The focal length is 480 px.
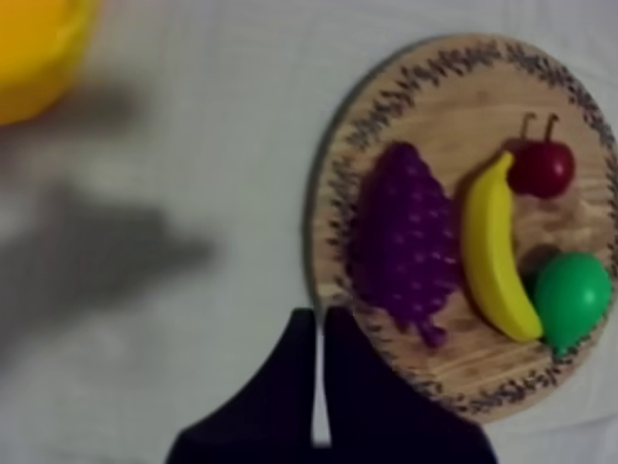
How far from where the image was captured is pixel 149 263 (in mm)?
309

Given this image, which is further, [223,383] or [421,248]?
[223,383]

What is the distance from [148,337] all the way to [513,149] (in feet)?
1.052

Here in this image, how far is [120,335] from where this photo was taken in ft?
0.996

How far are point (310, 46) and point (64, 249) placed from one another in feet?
0.739

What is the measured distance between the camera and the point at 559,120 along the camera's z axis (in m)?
0.376

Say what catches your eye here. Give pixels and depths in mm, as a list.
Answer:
- banana (492,247): 326 mm
- grapes (403,241): 290 mm

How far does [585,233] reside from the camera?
392 mm

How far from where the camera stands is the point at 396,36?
0.346 metres

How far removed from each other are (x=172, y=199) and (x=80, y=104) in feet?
0.310

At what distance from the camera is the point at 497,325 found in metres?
0.347

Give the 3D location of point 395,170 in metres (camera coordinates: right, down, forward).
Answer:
(0.057, -0.041, 0.312)

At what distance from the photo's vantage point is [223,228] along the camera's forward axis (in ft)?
1.051

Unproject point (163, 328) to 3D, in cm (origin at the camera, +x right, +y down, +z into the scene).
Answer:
(-9.9, 6.6, 31.1)

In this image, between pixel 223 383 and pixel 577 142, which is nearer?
pixel 223 383

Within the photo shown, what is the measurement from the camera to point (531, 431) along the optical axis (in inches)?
15.46

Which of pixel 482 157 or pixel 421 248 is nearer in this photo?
pixel 421 248

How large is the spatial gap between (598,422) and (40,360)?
53.7 centimetres
